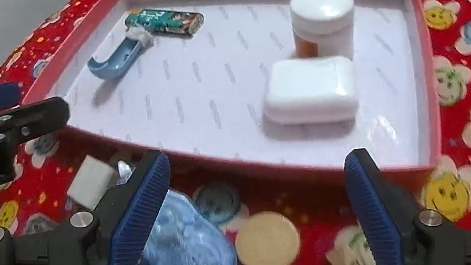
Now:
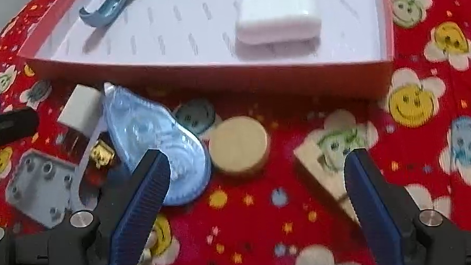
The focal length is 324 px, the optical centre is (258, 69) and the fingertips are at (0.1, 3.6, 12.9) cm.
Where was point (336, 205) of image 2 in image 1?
out of view
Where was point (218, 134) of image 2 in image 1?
[246, 232]
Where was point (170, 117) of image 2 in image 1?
[191, 206]
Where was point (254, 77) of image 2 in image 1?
[285, 171]
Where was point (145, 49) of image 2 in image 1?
[161, 114]
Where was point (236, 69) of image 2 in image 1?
[269, 167]
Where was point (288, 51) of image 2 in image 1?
[321, 132]
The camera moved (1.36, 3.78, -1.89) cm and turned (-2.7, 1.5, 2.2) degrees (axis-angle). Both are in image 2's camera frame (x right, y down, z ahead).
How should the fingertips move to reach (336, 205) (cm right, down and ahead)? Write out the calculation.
In image 1: out of view, so can't triangulate
Depth by eye ≈ 14.0 cm
Right of the camera ≈ 3.7 cm
Down from the camera ≈ 6.4 cm
Offset = (right, down, depth) - fingertips = (3.7, 6.4, 14.0) - (0.1, 3.6, 12.9) = (3.6, 2.8, 1.1) cm
Between the fingers? no
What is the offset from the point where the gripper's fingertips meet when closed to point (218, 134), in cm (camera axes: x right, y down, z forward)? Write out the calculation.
In image 1: (246, 232)
Lens distortion: too large to triangulate
Depth by eye ≈ 16.5 cm
Right of the camera = (x - centre x) · depth / focal length = (218 - 258) · 16.5 / 324 = -2.0 cm
Down from the camera = (y - centre y) · depth / focal length = (134 - 69) · 16.5 / 324 = 3.3 cm
Offset = (right, down, depth) - fingertips = (-2.0, 3.3, 16.5) - (0.1, 3.6, 12.9) = (-2.1, -0.3, 3.6) cm
Between the fingers? no
